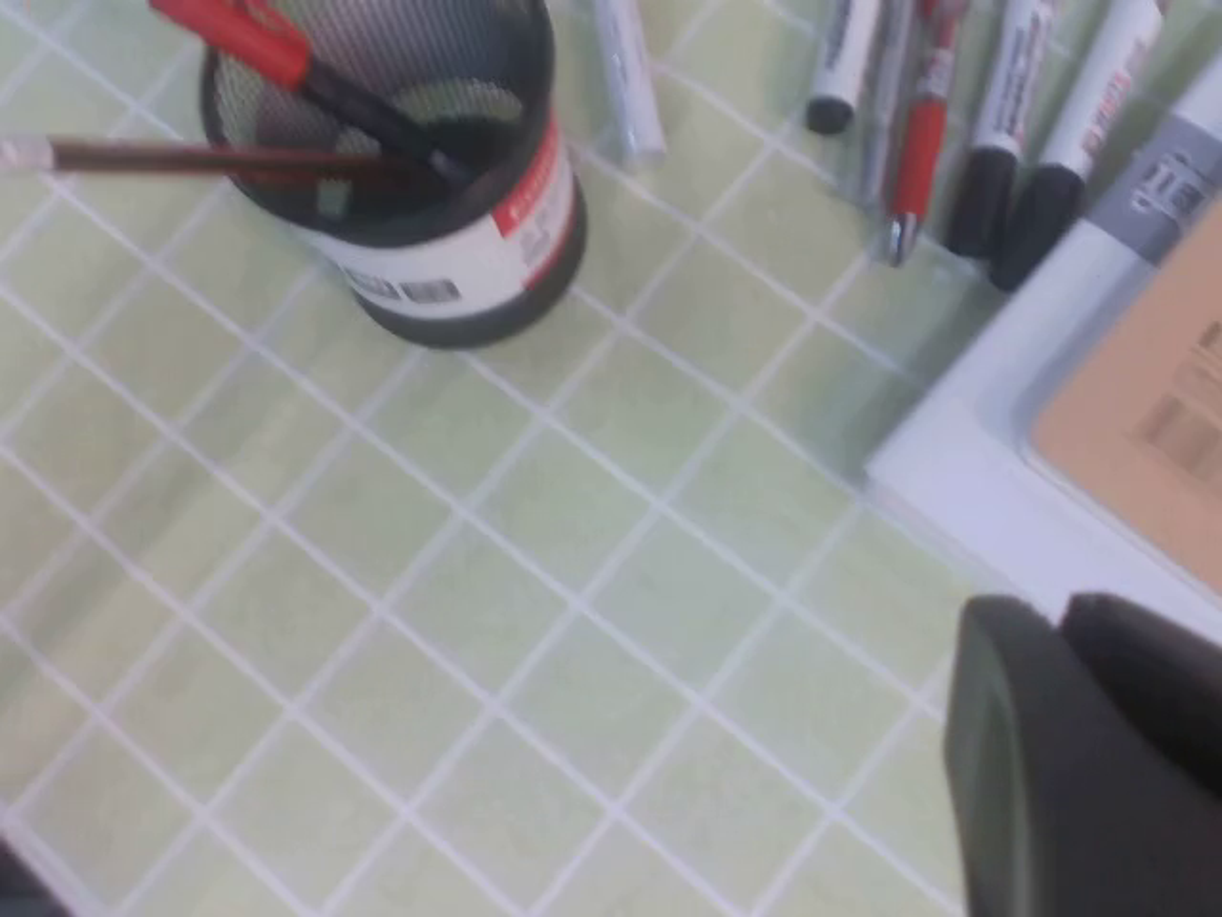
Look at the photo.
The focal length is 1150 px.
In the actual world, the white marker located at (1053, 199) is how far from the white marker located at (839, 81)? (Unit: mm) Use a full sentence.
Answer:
The distance of the white marker located at (1053, 199) from the white marker located at (839, 81) is about 76 millimetres.
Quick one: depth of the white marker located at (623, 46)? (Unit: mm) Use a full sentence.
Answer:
Relative to the camera, the white marker located at (623, 46) sits at a depth of 395 millimetres.
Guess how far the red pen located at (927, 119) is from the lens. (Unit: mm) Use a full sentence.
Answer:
The distance from the camera to the red pen located at (927, 119) comes out to 370 millimetres.
